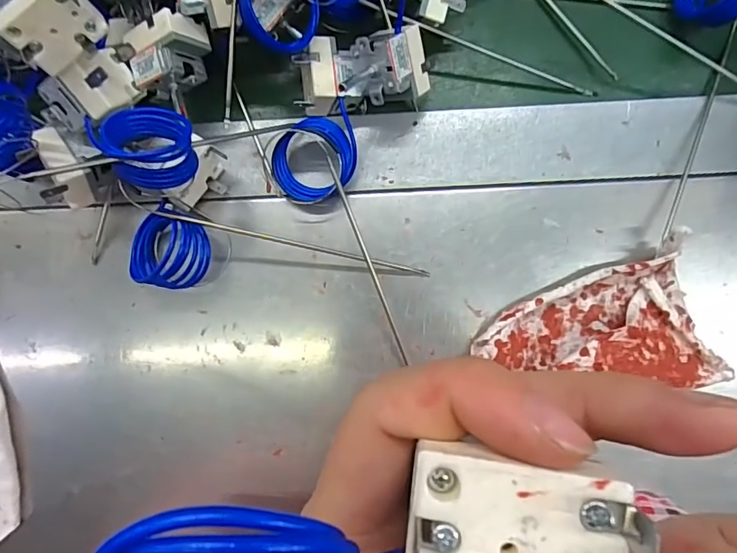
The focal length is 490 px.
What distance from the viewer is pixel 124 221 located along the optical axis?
29.8cm

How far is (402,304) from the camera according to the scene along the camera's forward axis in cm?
29.0

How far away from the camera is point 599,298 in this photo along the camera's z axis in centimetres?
28.4

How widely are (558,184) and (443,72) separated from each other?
100 mm

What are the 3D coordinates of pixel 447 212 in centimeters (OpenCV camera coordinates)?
(4.7, -3.8, 29.3)

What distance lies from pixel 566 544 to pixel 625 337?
0.695 ft

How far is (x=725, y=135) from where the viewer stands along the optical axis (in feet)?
0.95

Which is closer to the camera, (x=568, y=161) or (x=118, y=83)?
(x=118, y=83)

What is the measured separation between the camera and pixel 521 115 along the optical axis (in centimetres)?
29.8

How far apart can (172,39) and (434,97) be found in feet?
0.50

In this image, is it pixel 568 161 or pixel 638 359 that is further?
pixel 568 161

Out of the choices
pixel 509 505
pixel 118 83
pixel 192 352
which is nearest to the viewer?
pixel 509 505

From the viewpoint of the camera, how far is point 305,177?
30.1 centimetres

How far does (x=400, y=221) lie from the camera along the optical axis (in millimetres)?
292

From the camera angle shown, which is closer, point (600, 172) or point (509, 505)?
point (509, 505)

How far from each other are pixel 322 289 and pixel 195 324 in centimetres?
7.8

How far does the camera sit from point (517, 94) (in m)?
0.30

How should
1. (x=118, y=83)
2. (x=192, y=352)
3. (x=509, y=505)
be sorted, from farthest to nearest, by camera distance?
(x=192, y=352) > (x=118, y=83) > (x=509, y=505)

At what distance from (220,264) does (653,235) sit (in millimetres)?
258

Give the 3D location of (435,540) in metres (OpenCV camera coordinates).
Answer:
(0.011, 0.045, 0.084)

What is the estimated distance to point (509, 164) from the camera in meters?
0.30

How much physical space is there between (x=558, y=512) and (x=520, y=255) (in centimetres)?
22.1

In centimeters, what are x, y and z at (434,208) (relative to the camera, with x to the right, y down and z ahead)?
(3.9, -4.1, 29.3)
